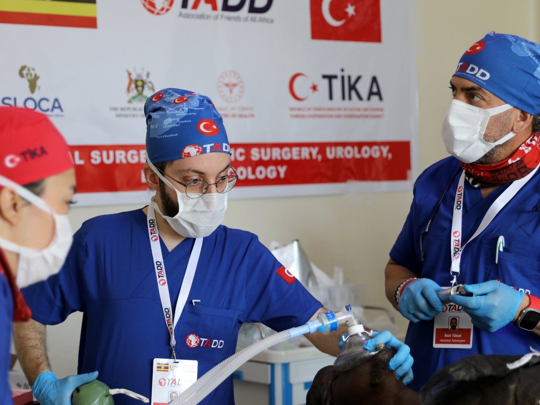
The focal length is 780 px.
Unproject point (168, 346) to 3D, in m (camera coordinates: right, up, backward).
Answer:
(-0.21, -0.30, -1.64)

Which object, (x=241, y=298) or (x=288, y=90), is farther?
(x=288, y=90)

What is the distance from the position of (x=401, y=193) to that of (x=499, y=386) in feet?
8.53

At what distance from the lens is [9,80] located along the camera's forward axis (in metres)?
2.86

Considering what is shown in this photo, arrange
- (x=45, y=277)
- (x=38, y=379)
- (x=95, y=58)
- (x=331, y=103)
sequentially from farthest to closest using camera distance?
(x=331, y=103), (x=95, y=58), (x=38, y=379), (x=45, y=277)

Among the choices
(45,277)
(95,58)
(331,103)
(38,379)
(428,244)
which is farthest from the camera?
(331,103)

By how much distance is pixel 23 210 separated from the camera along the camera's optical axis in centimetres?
101

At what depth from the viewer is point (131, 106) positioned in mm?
3115

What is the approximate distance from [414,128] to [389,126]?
0.15 m

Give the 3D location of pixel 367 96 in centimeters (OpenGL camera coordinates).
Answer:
(45, 49, -367)

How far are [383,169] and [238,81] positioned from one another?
2.80ft

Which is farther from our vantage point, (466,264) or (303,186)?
(303,186)

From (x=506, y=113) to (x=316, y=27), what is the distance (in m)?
1.81

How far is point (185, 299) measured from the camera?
5.50 feet

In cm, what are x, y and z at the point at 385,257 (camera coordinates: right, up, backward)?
(55, -26, -378)

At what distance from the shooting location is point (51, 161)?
1022mm

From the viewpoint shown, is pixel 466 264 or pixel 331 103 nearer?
pixel 466 264

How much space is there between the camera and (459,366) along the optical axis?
50.0 inches

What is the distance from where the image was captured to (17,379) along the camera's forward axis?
2.52 metres

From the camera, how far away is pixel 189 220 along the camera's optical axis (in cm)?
168

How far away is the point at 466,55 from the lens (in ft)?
6.27

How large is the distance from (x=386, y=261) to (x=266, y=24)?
4.14ft

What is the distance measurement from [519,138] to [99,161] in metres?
1.74
